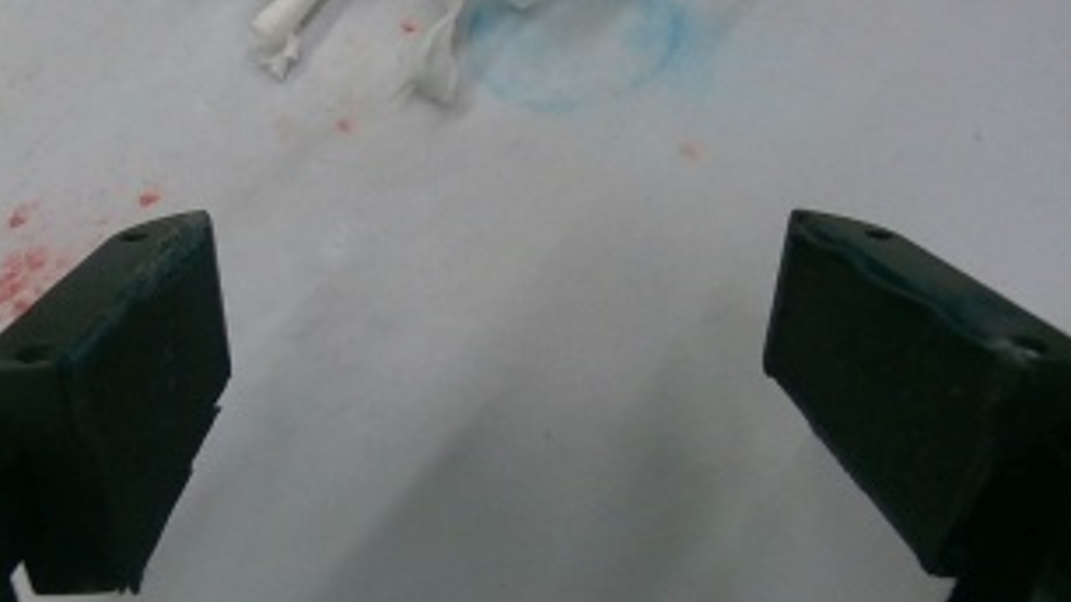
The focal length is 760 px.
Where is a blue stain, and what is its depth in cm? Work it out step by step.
Pixel: (565, 54)
Edges: (471, 66), (697, 22)
Apparent span = sqrt((697 - 471)**2 + (66 - 22)**2) = 230 px
Physical span ~ 4.7 cm
Distance = focal length * physical span / apparent span = 760 * 4.7 / 230 = 15.5 cm
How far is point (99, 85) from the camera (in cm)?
18.6
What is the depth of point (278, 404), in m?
0.134
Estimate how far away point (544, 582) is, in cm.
11.1
